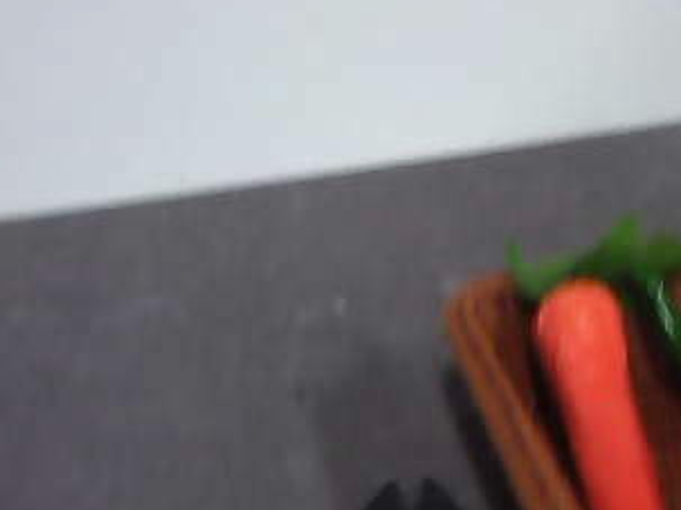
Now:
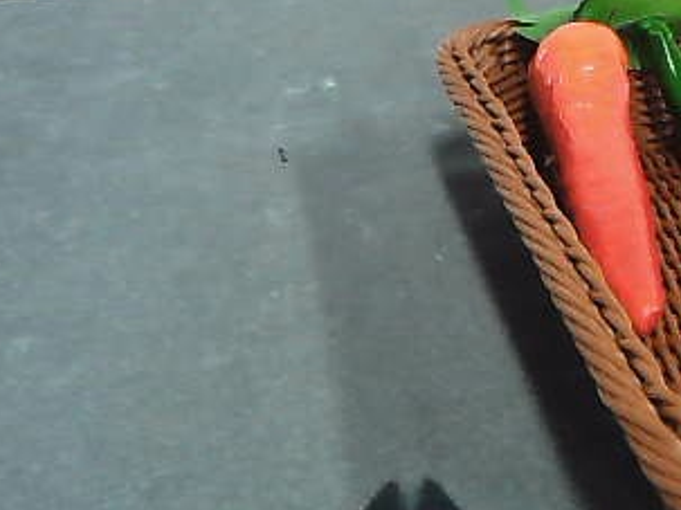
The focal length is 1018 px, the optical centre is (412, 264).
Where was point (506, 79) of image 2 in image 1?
[510, 336]
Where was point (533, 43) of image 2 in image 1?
[533, 302]
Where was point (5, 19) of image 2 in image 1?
[30, 239]
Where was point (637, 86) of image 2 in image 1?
[633, 333]
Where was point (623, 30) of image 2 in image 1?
[618, 282]
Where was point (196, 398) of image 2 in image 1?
out of view
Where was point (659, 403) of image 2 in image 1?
out of view
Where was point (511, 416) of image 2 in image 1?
out of view
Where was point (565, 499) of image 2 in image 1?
out of view
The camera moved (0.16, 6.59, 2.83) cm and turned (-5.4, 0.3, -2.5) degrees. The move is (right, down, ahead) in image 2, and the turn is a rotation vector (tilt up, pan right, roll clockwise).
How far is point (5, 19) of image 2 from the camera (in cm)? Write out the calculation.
In image 1: (30, 239)
Lens distortion: small
With the camera's turn undone = (30, 239) rotated by (5.4, -0.3, 2.5) degrees = (25, 125)
Disparity in y = 125 − 19 = 106 px
Pixels from centre = 125 − 264 = -139 px
Depth = (focal length × move down − pixels from centre × move ahead) / disparity = (1018 × 6.59 − (-139) × 2.83) / 106 = (6708.62 − (-393.37)) / 106 = 7101.99 / 106 = 67.0 cm
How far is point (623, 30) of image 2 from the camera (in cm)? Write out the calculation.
In image 1: (618, 282)
Lens distortion: small
With the camera's turn undone = (618, 282) rotated by (5.4, -0.3, 2.5) degrees = (614, 195)
Disparity in y = 195 − 30 = 165 px
Pixels from centre = 195 − 264 = -69 px
Depth = (focal length × move down − pixels from centre × move ahead) / disparity = (1018 × 6.59 − (-69) × 2.83) / 165 = (6708.62 − (-195.27)) / 165 = 6903.89 / 165 = 41.8 cm
